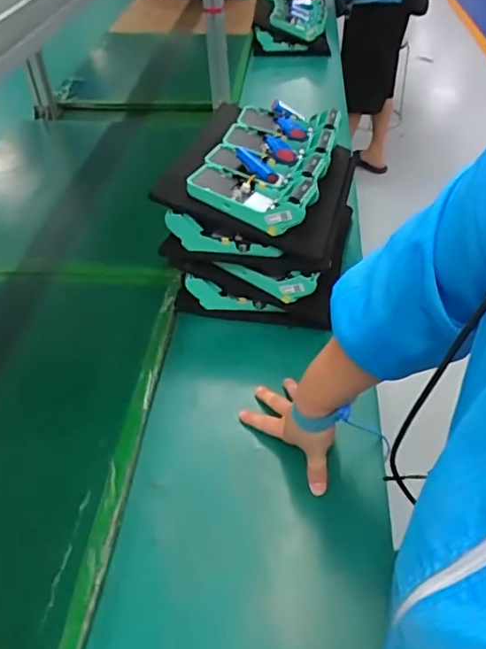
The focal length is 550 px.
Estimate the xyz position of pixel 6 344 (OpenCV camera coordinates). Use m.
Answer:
(-0.329, 0.027, 0.807)

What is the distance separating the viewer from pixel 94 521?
0.616 meters

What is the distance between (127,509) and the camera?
2.109 ft

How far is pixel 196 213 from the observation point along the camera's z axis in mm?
771

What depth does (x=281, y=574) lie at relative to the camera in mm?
628

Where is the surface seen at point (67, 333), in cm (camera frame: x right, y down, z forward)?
(-25.5, 1.2, 83.7)

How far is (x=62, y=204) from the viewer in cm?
121.0

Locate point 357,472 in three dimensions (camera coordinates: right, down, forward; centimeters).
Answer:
(14.3, 18.4, 68.3)

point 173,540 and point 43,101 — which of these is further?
point 43,101

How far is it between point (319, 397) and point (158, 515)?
0.234m

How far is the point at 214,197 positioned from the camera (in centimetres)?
76.2

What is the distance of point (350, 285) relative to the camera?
47.7 centimetres

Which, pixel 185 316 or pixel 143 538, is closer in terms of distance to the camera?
pixel 143 538

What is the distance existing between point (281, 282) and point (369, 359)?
1.088ft

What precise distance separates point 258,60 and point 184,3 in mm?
810

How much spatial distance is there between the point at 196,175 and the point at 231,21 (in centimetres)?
158.5

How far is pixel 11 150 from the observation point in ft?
4.620

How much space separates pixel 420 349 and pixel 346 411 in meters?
0.170

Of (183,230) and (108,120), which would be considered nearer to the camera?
(183,230)

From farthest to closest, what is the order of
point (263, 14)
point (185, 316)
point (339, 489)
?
point (263, 14)
point (185, 316)
point (339, 489)

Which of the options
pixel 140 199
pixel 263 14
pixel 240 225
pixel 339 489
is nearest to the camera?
pixel 339 489

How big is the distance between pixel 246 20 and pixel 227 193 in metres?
1.705

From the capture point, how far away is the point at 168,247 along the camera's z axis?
31.97 inches
